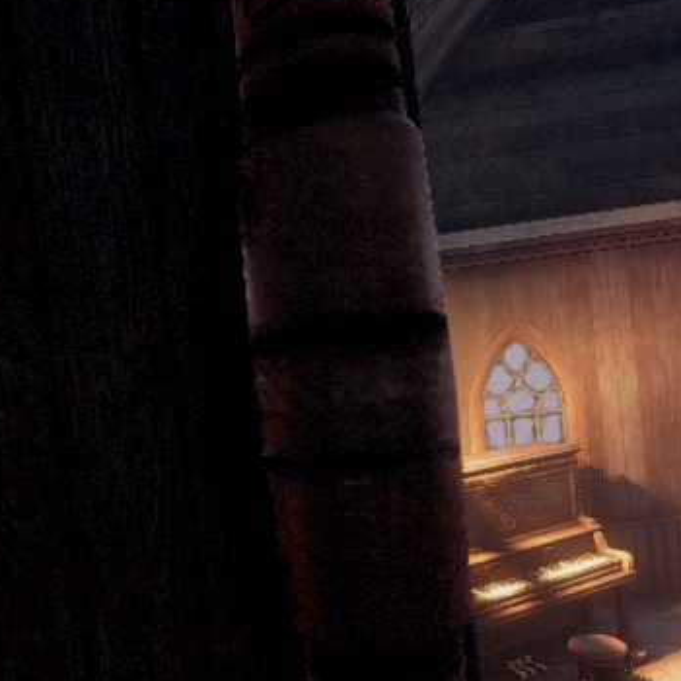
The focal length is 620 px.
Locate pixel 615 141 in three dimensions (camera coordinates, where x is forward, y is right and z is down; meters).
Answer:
(7.35, 2.82, -2.04)

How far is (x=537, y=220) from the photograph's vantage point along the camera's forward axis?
23.4 feet

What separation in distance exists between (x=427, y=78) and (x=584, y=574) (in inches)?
185

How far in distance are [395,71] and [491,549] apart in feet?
17.0

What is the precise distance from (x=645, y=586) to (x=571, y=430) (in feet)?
6.07

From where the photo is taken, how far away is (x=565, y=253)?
281 inches

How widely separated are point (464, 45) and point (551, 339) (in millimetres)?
3115

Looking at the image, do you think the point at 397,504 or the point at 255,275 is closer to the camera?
the point at 397,504

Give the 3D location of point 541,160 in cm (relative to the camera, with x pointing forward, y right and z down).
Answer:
(731, 207, -187)

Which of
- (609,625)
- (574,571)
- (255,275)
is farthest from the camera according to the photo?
(609,625)

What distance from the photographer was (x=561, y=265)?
7203 millimetres

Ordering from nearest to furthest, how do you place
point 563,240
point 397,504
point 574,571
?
1. point 397,504
2. point 574,571
3. point 563,240

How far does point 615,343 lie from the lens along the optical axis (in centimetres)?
717

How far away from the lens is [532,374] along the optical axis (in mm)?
43831

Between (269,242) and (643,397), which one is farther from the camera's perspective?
(643,397)

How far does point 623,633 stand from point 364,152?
20.0 ft

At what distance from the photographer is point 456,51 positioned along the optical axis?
22.2 ft

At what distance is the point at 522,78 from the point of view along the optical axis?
24.1ft

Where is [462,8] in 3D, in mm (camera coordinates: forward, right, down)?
(5601, 925, -2657)

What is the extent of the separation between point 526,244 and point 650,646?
4.07m

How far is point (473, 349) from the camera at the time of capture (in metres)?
7.11

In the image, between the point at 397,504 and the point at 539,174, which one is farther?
the point at 539,174

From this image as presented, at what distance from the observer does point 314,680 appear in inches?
29.5
